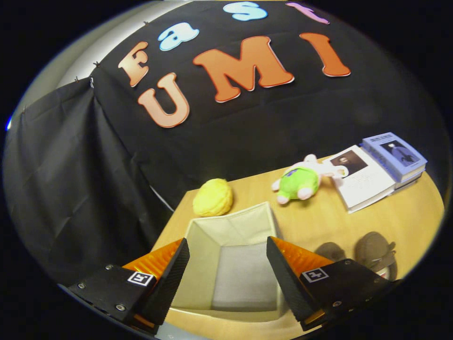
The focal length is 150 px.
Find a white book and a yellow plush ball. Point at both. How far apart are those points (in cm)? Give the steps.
White book: pixel (357, 161), depth ≈ 37.1 cm
Yellow plush ball: pixel (213, 202), depth ≈ 51.9 cm
Offset in the image plane ≈ 50.0 cm
Depth offset = 51.9 - 37.1 = 14.8 cm
Distance = √(offset in the image plane² + depth offset²) = √(50.0² + 14.8²) = 52.1 cm
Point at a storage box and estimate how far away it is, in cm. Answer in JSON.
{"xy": [229, 289], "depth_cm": 27.2}
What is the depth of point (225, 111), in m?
0.642
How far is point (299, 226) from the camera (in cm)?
36.9
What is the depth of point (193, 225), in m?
0.329
